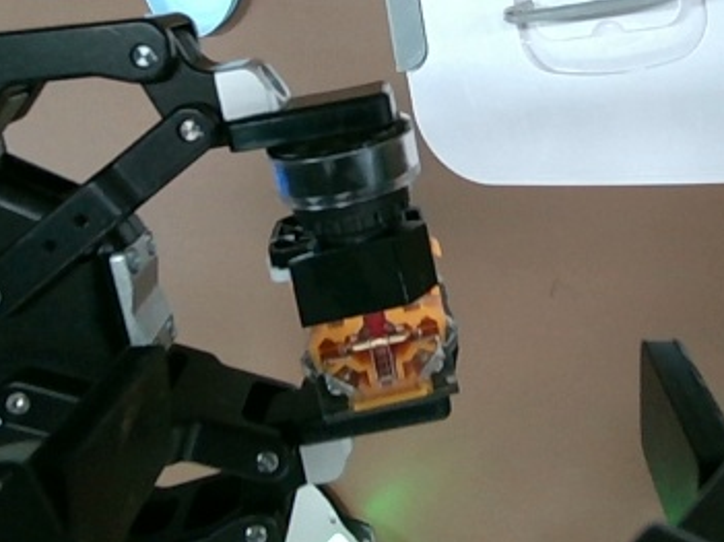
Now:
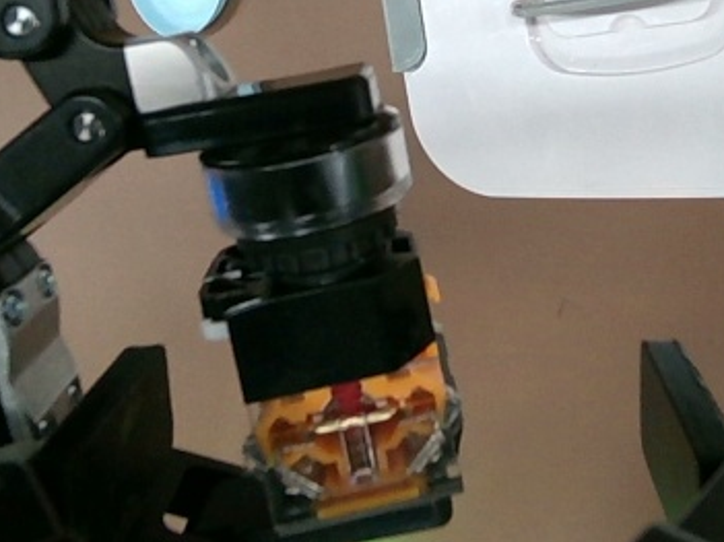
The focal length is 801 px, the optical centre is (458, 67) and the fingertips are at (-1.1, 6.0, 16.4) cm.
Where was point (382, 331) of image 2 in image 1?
[399, 276]
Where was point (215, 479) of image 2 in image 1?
[274, 391]
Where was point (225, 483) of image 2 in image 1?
[282, 393]
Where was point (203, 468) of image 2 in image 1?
[264, 385]
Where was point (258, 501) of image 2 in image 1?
[311, 399]
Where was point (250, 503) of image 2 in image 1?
[304, 403]
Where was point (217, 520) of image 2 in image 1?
[279, 415]
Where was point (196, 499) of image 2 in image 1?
[262, 403]
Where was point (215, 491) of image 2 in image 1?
[275, 400]
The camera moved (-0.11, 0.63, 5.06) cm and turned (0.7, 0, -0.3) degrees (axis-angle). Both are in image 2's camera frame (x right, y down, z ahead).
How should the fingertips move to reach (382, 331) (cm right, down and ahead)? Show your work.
Match in image 1: (399, 276)
Lens distortion: small
Without the rotation = (399, 276) rotated by (-0.7, 0, 0.3) degrees = (398, 286)
Disparity in y = 286 - 331 = -45 px
Pixels from centre = 286 - 67 = 219 px
Depth = (focal length × move down - pixels from centre × move ahead) / disparity = (801 × 0.63 - 219 × 5.06) / (-45) = (504.63 - 1108.14) / (-45) = -603.51 / (-45) = 13.4 cm
Right of the camera = (x - centre x) × depth / focal length = (382 - 458) × 13.4 / 801 = -1.3 cm
Down from the camera = (y - centre y) × depth / focal length = (331 - 67) × 13.4 / 801 = 4.4 cm
Offset = (right, down, depth) - fingertips = (-1.3, 4.4, 13.4) - (-1.1, 6.0, 16.4) = (-0.2, -1.6, -3.0) cm
If I closed now, would that point be between the fingertips? no
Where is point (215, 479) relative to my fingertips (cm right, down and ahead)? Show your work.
Match in image 1: (274, 391)
Lens distortion: small
Without the rotation = (274, 391) rotated by (-0.7, 0, 0.3) degrees = (271, 401)
Disparity in y = 401 - 479 = -78 px
Pixels from centre = 401 - 67 = 334 px
Depth = (focal length × move down - pixels from centre × move ahead) / disparity = (801 × 0.63 - 334 × 5.06) / (-78) = (504.63 - 1690.04) / (-78) = -1185.41 / (-78) = 15.2 cm
Right of the camera = (x - centre x) × depth / focal length = (215 - 458) × 15.2 / 801 = -4.6 cm
Down from the camera = (y - centre y) × depth / focal length = (479 - 67) × 15.2 / 801 = 7.8 cm
Offset = (right, down, depth) - fingertips = (-4.6, 7.8, 15.2) - (-1.1, 6.0, 16.4) = (-3.5, 1.8, -1.2) cm
If I closed now, would that point be between the fingertips? maybe
